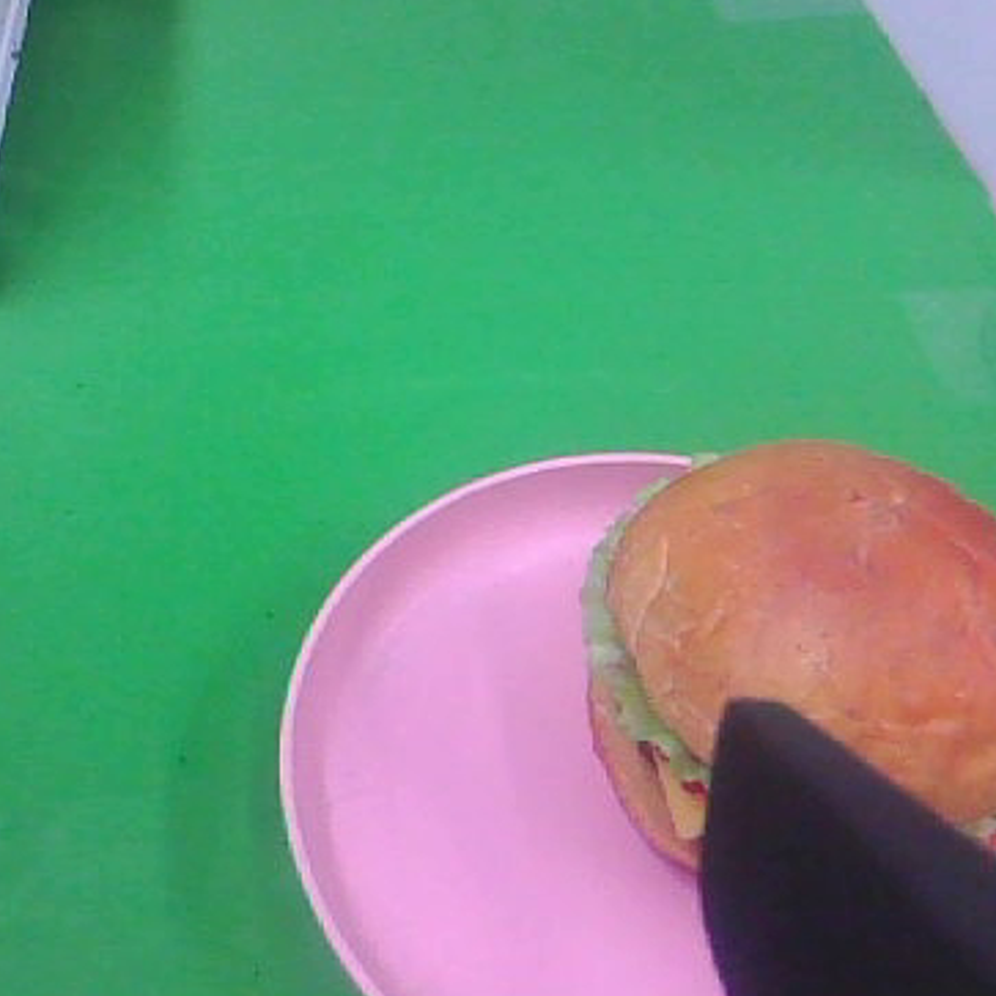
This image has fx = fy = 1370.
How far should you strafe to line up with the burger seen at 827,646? 4.6 in right
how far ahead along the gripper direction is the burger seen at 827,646 6.6 in
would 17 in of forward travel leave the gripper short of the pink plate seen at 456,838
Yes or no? no
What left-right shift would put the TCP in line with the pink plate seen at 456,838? 1.7 in right
